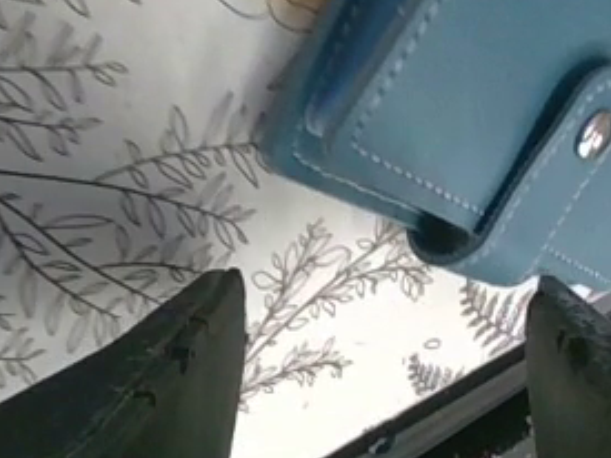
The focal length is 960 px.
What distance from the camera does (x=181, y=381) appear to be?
10.4 cm

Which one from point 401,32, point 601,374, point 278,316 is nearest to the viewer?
point 601,374

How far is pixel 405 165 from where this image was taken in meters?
0.143

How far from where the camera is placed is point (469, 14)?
13.5 centimetres

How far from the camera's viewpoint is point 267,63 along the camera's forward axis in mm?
144

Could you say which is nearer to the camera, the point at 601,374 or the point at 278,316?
the point at 601,374

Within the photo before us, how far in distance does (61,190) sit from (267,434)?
0.073m

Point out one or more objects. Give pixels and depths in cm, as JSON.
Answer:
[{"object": "card holder", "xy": [514, 7], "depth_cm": 14.0}]

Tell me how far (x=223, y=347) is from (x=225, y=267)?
2.9 centimetres

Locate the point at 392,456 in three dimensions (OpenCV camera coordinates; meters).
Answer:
(0.020, 0.052, 0.221)

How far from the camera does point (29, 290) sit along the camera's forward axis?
0.138m

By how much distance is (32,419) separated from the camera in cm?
9.1

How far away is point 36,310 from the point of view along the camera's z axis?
14.0 cm

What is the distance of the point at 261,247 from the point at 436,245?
0.031 meters

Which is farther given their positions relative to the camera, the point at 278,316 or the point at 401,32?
the point at 278,316

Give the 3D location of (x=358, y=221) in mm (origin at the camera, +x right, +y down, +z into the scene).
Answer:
(10, -2, 172)

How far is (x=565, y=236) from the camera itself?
179 mm

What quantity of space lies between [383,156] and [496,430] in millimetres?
129
